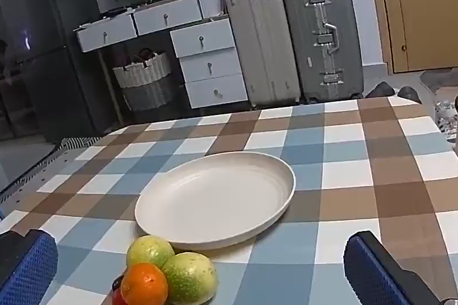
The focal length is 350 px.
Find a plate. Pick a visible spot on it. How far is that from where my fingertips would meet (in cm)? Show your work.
Where the fingertips would meet: pixel (203, 234), depth ≈ 12.9 cm
Plate: pixel (214, 201), depth ≈ 44.0 cm
Forward = object depth − fingertip depth = 44.0 − 12.9 = 31.1 cm
Right of the fingertips ≈ 1.6 cm
Down from the fingertips ≈ 4.5 cm
Distance = √(forward² + right² + down²) = √(31.1² + 1.6² + 4.5²) = 31.5 cm
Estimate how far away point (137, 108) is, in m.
2.17
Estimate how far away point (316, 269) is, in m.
0.29
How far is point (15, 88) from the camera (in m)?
2.51
